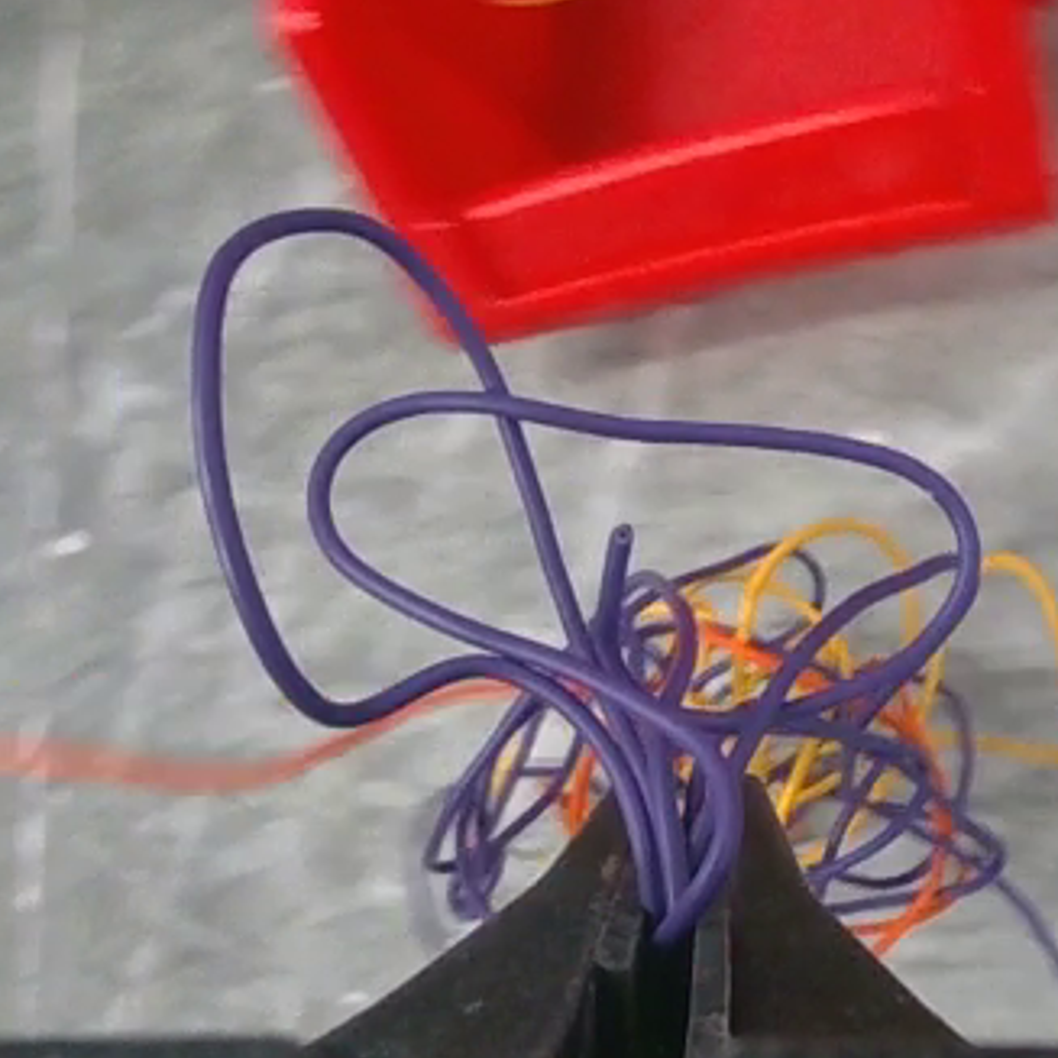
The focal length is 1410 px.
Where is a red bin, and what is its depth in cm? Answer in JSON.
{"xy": [571, 192], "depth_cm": 24.6}
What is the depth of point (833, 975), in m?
0.088
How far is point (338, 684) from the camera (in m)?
0.305
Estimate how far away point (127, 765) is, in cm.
32.4
